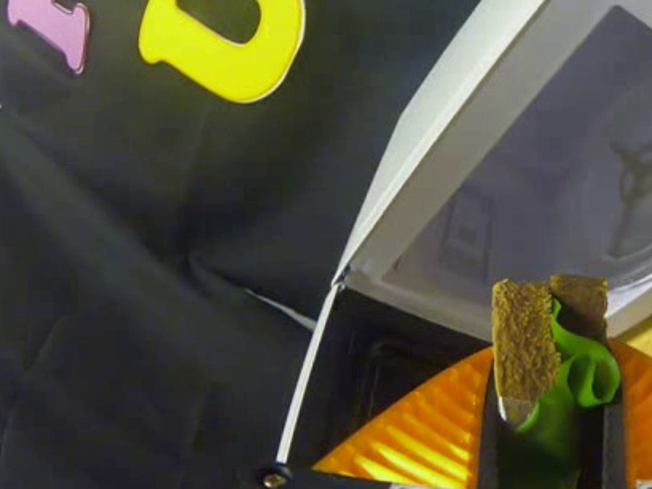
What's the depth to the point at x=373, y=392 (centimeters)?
About 30.7cm from the camera.
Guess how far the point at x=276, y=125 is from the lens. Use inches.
33.4in from the camera.
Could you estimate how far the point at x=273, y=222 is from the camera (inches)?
Roughly 39.7in.
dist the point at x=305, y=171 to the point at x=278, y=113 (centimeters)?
It's about 12.3cm.
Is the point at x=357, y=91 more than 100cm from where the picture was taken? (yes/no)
No
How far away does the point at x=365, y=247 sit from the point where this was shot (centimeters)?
I'd say 32.1cm.
